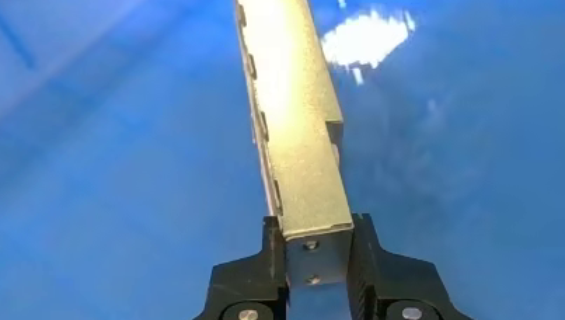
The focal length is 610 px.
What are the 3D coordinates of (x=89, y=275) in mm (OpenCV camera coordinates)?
(-69, 41, 213)

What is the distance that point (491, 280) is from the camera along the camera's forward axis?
0.172 metres

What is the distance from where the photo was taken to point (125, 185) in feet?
0.771

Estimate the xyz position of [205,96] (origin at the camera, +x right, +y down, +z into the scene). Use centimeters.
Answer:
(-3.1, -2.5, 25.4)

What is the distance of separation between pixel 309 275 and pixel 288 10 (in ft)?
0.292

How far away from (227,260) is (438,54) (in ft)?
0.358

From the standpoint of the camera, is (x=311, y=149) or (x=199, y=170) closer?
(x=311, y=149)

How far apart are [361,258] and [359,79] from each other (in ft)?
0.345

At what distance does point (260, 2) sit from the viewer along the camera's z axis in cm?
21.0

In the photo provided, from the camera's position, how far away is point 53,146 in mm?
259

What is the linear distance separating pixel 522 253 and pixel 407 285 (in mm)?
61

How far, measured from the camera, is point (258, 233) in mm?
206

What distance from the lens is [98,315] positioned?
7.93 inches

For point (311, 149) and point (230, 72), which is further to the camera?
point (230, 72)

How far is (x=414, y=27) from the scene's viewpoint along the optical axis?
24.4 centimetres

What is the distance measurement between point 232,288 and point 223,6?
18.2cm

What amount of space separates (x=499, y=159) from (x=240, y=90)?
106 mm

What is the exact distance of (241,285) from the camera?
13.4 centimetres

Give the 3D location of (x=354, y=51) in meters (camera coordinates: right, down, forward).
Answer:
(0.028, -0.042, 0.245)

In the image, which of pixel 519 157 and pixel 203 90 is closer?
pixel 519 157

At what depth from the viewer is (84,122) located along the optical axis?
26.3 centimetres
